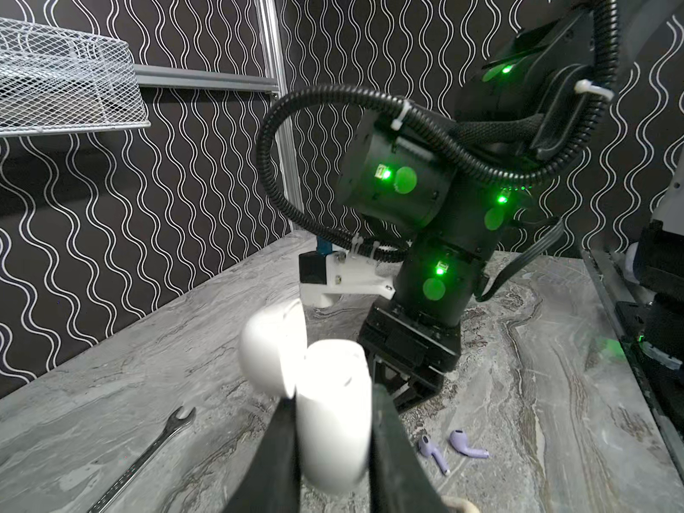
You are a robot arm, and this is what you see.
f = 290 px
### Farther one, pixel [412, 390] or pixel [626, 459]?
pixel [626, 459]

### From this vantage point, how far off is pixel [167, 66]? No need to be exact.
approximately 22 in

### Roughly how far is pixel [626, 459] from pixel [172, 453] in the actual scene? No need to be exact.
approximately 17 in

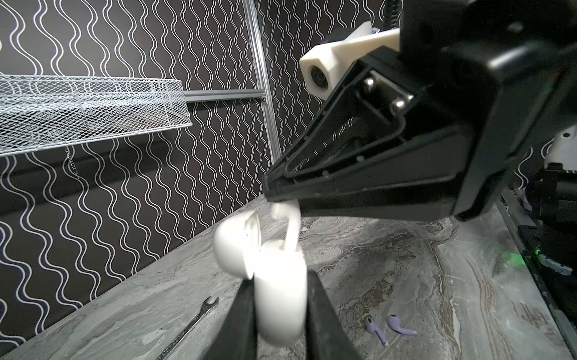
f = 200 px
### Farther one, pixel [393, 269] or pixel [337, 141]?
pixel [393, 269]

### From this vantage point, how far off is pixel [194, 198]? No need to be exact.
approximately 26 in

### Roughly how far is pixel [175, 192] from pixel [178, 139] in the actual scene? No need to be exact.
approximately 6 in

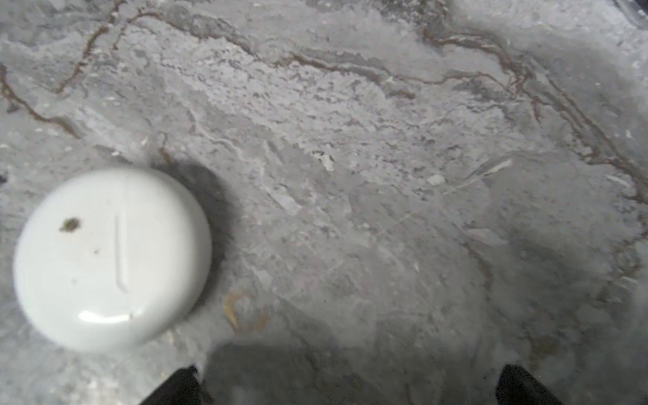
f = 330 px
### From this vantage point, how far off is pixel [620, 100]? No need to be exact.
approximately 5 in

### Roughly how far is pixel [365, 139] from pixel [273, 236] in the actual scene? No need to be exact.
approximately 2 in

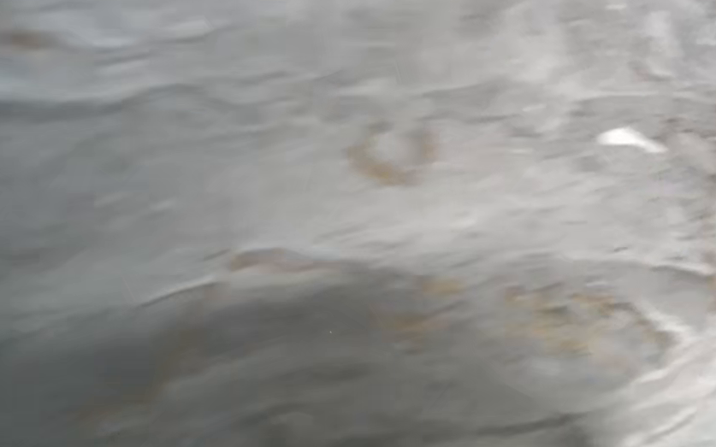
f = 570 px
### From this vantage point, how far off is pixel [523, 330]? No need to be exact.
approximately 4 in

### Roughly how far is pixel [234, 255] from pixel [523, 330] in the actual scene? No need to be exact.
approximately 2 in

